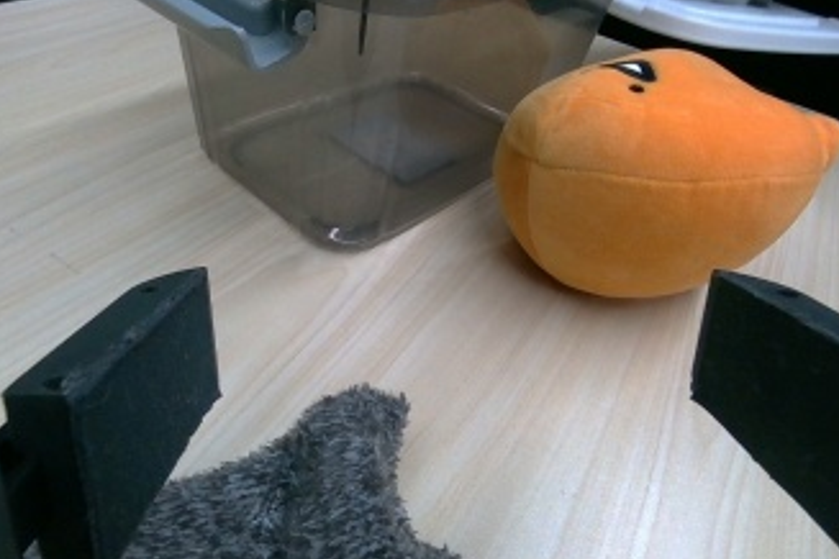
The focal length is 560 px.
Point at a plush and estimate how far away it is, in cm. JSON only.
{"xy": [660, 165], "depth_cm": 20.6}
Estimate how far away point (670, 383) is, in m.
0.24
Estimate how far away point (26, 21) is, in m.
0.40
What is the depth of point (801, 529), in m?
0.20
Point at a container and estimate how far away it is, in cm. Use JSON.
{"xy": [370, 52], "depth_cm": 19.4}
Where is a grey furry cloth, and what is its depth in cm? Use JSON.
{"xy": [301, 503], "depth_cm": 15.1}
